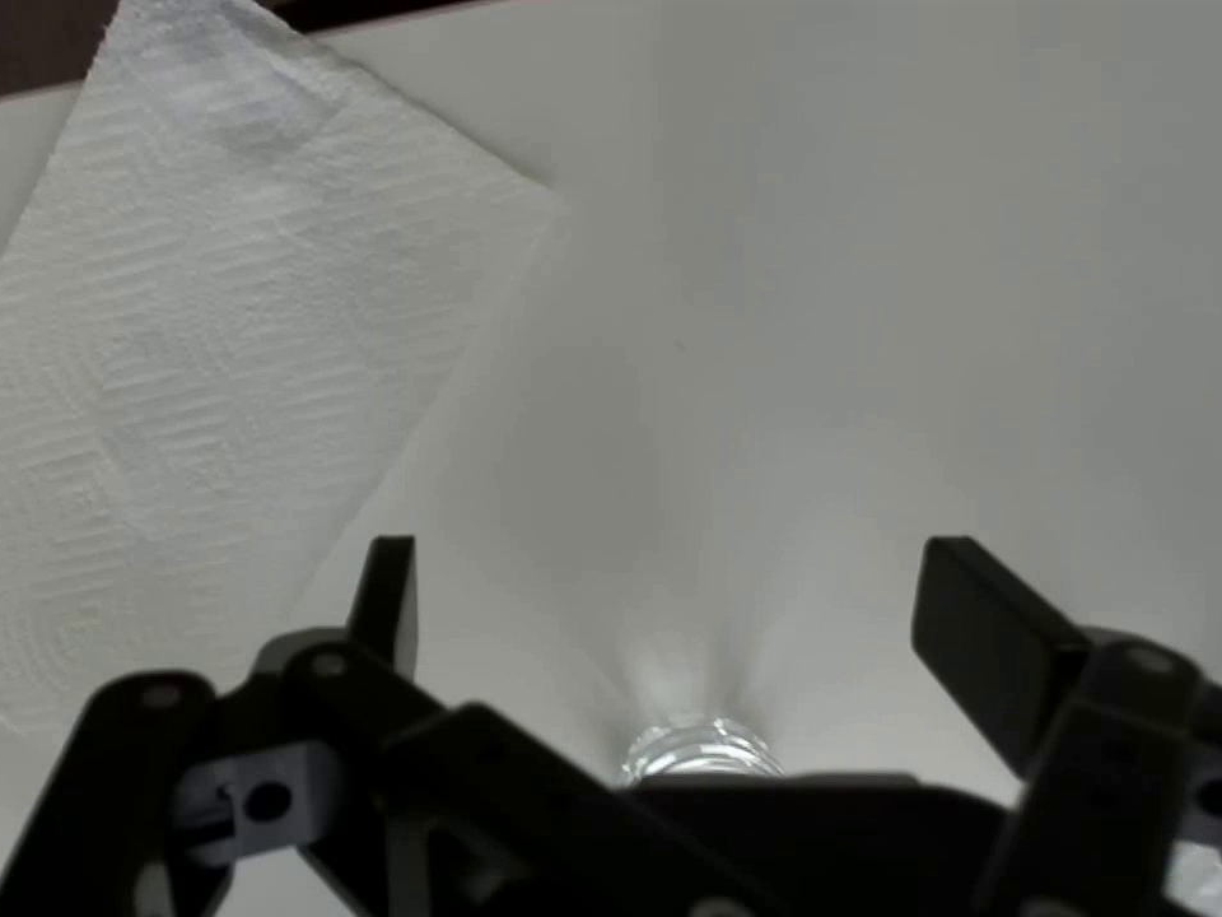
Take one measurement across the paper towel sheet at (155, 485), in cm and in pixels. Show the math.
True size ~ 28.2 cm
Endpoints: (37, 733), (356, 68)
Size in pixels = sqrt((356 - 37)**2 + (733 - 68)**2) = 738 px
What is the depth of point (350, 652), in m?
0.12
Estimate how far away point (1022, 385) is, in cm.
32.3
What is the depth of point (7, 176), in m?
0.32
